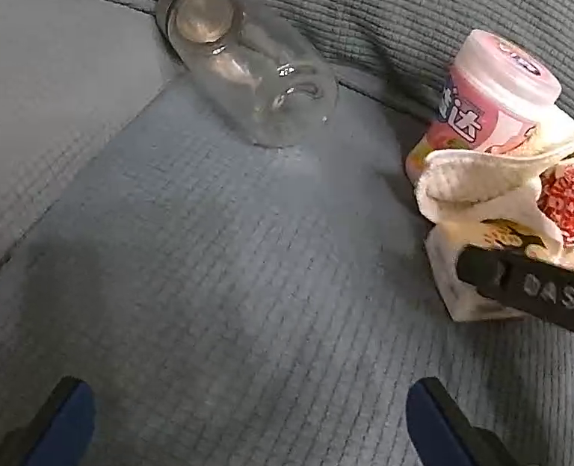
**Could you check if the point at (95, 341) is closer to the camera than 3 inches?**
No.

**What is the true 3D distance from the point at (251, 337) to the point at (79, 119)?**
About 6.0 inches.

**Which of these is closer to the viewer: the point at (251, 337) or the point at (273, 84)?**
The point at (251, 337).

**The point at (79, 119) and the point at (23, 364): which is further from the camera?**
The point at (79, 119).

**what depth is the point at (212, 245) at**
About 8.1 inches.

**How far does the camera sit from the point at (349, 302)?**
About 8.2 inches.

